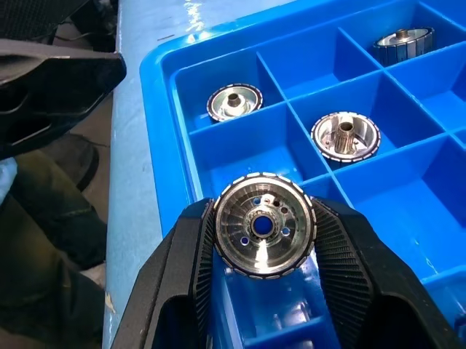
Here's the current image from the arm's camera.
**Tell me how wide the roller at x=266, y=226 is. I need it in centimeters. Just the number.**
3.3

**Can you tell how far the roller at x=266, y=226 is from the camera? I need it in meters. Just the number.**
0.098

